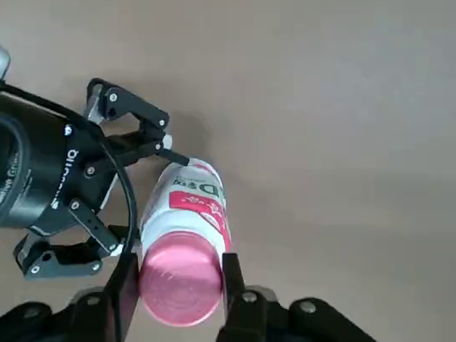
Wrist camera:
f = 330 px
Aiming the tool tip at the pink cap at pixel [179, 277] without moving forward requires 1 millimetre left and 2 millimetres down.
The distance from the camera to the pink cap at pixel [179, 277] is 150 millimetres.
